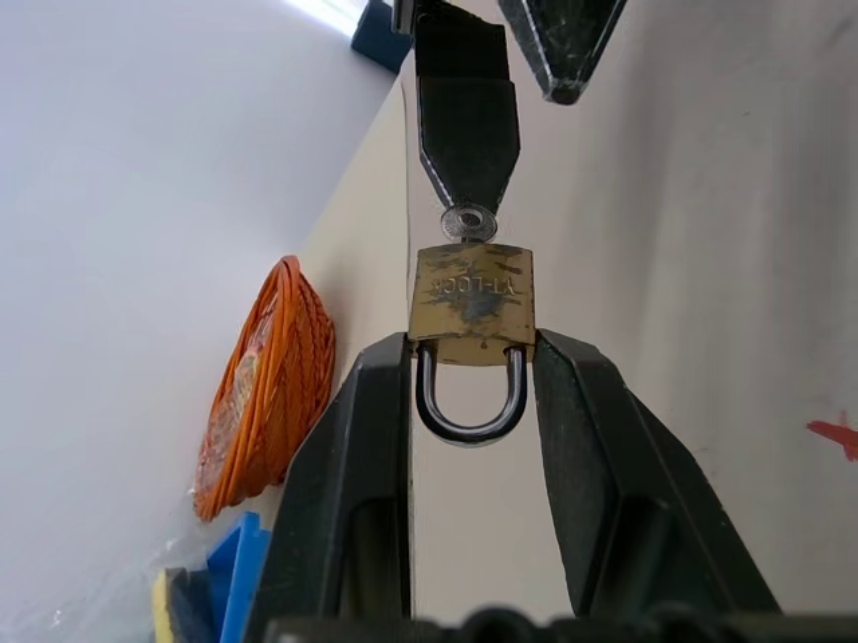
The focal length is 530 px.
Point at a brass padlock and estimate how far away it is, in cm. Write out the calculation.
Position in the image: (472, 302)
Edges: (472, 244), (472, 365)
Span in the image = 365 - 244 = 121 px
Actual span ~ 2.3 cm
Depth = focal length * actual span / span in the image = 530 * 2.3 / 121 = 10.1 cm
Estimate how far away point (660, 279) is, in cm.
19.5
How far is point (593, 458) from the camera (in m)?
0.066
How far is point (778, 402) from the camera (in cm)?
14.6
